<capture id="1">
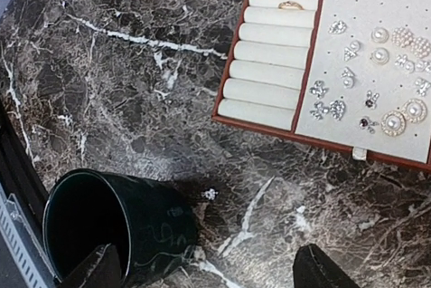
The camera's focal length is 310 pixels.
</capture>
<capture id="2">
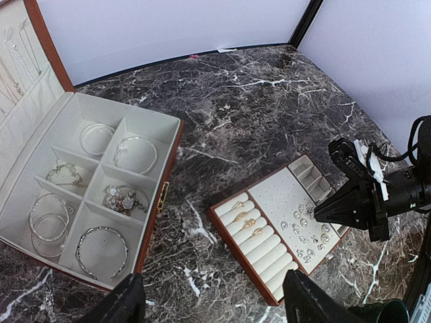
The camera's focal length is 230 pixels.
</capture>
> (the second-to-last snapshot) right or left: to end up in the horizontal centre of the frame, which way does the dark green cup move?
Right
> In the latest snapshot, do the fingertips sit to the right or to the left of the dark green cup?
Left
